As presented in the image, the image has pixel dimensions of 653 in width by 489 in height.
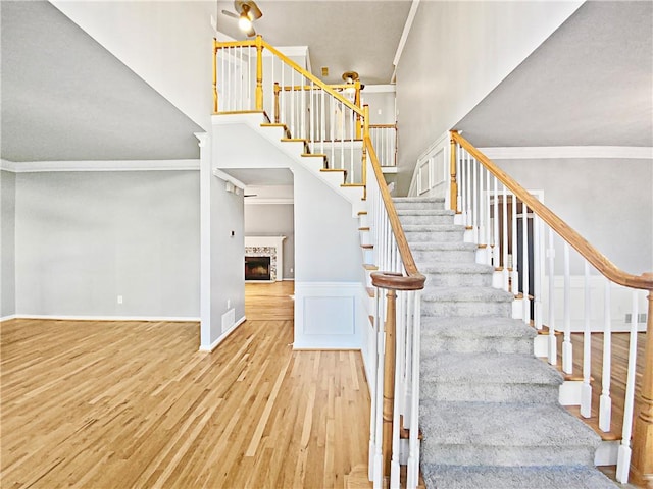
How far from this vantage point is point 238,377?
9.62 ft

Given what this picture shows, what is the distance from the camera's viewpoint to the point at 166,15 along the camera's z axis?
261 centimetres

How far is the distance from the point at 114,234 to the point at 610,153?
7319 millimetres

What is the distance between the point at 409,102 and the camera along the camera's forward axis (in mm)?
5164

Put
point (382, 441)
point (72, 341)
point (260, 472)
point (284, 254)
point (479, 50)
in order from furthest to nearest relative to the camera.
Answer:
point (284, 254) → point (72, 341) → point (479, 50) → point (260, 472) → point (382, 441)

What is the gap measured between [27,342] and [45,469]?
304cm

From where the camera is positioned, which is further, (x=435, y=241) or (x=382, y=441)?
(x=435, y=241)

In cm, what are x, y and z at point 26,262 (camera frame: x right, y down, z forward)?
(-497, 30, 501)

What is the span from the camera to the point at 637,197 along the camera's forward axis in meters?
4.04

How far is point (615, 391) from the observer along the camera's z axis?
2.36m

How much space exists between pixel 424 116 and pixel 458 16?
1267 millimetres

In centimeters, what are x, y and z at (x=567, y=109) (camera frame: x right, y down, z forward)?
(215, -120, 269)

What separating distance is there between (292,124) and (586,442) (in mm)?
3923

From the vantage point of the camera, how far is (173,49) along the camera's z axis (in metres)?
2.77

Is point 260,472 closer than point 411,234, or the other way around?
point 260,472

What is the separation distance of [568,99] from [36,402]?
5.03 metres

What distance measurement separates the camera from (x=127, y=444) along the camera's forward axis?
198 centimetres

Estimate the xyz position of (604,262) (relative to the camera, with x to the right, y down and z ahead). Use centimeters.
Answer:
(149, 10, 162)

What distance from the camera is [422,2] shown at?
14.5ft

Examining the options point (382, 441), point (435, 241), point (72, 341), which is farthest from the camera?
point (72, 341)

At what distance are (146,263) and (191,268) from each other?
0.76 m

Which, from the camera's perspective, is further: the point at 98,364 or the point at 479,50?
the point at 98,364

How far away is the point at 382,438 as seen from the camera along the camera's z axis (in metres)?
1.47
